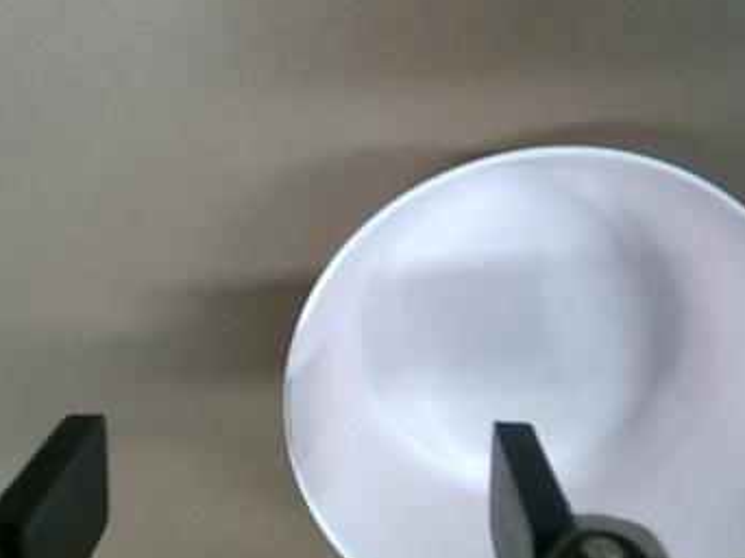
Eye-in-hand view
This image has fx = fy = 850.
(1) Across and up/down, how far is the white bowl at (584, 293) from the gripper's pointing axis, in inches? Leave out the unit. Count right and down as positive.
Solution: (2.8, -0.9)
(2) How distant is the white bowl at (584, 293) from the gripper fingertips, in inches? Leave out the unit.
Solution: 3.8
